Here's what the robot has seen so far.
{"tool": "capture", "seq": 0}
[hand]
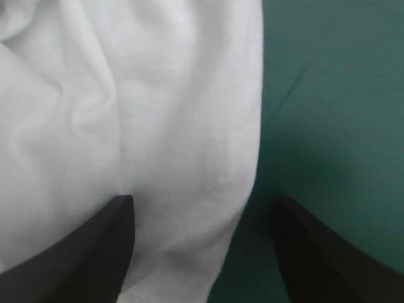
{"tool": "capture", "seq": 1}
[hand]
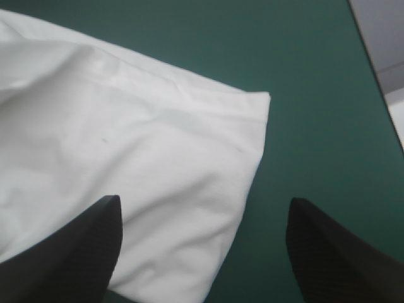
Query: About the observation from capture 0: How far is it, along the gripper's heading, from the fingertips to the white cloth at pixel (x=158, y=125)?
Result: 1.0 centimetres
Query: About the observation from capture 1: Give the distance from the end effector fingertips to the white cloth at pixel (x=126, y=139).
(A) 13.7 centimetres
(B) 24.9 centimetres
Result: A
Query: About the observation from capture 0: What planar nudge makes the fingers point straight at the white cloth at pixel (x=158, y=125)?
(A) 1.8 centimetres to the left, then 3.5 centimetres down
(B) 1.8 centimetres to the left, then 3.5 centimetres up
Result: B
